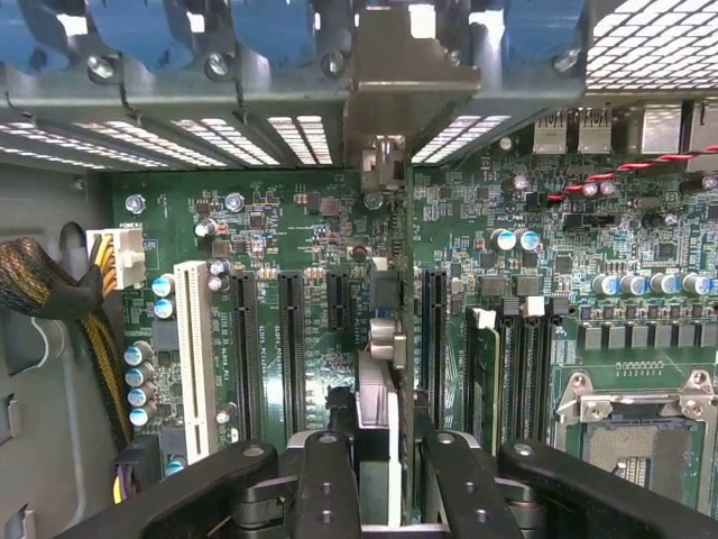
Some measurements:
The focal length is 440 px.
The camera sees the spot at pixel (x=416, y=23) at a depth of 7.6 centimeters.
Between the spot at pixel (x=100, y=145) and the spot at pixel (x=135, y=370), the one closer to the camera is the spot at pixel (x=100, y=145).
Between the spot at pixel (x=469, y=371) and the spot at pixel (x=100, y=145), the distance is 16.1 centimeters.
